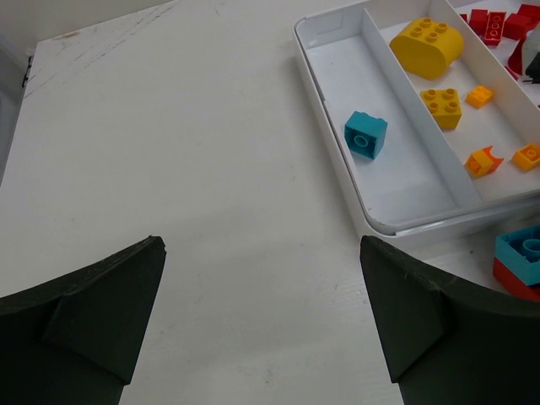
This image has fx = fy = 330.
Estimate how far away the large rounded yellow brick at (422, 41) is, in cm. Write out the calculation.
Real size: about 5.7 cm
Endpoints: (407, 26), (447, 66)
Size in the image = sqrt((447 - 407)^2 + (66 - 26)^2) = 57 px
Depth = focal length * real size / size in the image = 330 * 5.7 / 57 = 33.0 cm
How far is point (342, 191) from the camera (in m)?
0.30
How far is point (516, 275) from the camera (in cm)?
21.7
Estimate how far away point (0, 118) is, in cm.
44.1
